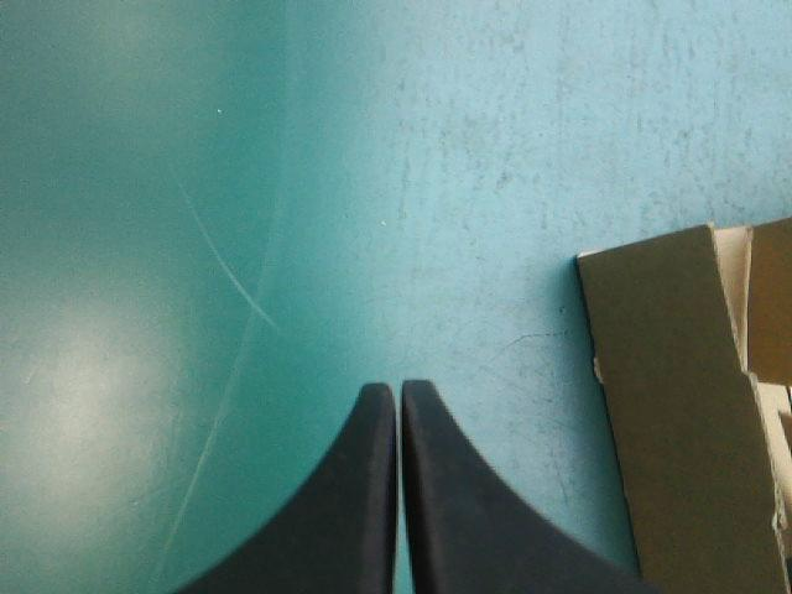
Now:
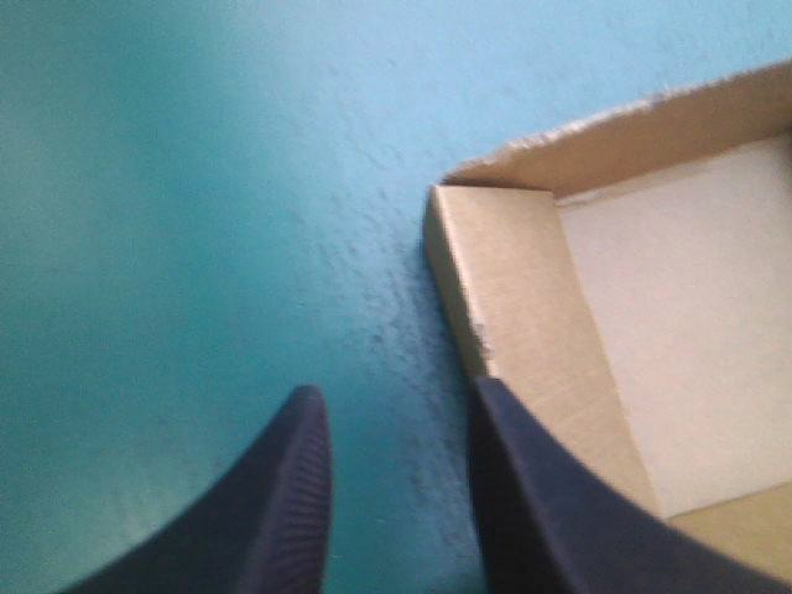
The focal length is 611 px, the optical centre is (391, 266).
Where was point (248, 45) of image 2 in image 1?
out of view
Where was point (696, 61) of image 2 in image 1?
out of view
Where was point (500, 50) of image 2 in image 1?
out of view
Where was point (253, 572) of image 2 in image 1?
on the gripper
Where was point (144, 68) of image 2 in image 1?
out of view
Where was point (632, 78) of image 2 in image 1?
out of view
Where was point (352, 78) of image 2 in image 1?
out of view
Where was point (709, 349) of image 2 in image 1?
out of view
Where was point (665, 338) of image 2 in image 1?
out of view
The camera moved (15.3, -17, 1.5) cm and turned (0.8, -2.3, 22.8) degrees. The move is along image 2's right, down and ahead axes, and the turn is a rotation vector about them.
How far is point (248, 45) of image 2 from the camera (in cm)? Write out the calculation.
Same point in image 1: out of view, so can't triangulate
Estimated depth ≈ 34.1 cm
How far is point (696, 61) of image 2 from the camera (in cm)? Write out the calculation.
Same point in image 1: out of view, so can't triangulate
Estimated depth ≈ 34.6 cm
